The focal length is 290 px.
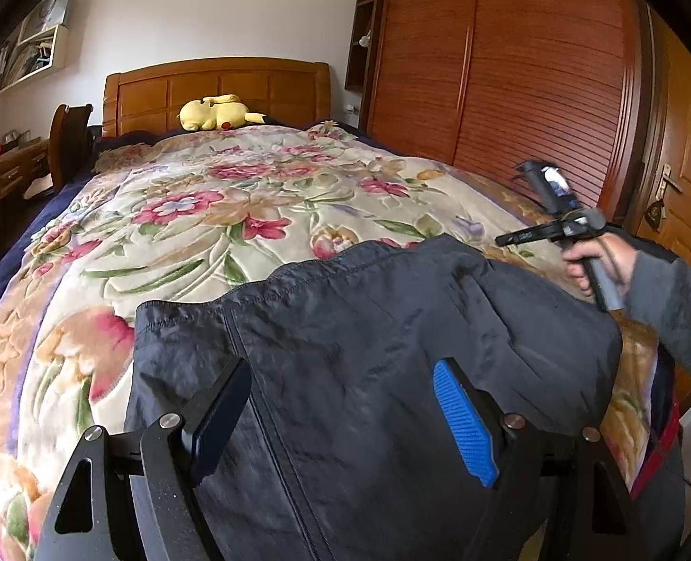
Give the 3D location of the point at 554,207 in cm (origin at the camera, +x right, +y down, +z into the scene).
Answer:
(28.2, -10.0, 30.9)

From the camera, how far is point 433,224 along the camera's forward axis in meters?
0.585

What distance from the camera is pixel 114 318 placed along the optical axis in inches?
10.15

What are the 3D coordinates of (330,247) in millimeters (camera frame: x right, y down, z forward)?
(-24, -51, 455)

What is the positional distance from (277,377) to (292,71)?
1903 millimetres

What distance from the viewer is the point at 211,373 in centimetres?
19.2

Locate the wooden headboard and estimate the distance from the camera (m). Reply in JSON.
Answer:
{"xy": [217, 83], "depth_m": 1.285}

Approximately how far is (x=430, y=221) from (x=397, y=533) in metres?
0.567

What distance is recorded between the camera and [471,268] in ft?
1.171

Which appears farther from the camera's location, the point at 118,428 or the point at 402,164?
the point at 402,164

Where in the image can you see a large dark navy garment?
[373, 349]

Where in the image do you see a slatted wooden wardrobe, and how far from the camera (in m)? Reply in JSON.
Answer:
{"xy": [514, 74], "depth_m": 0.710}

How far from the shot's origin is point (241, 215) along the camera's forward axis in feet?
1.724

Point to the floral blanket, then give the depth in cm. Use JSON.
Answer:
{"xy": [183, 217], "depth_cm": 50.0}

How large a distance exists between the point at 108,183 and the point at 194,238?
0.622 m

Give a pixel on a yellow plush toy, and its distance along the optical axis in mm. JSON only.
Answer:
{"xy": [217, 111], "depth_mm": 1243}

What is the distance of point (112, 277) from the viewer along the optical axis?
31.9 centimetres

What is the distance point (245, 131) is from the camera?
129.0 cm

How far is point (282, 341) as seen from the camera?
0.770 ft

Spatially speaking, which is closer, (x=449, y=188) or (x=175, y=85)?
(x=449, y=188)

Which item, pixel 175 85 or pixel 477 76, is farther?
pixel 175 85

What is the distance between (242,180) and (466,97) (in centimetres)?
92.4
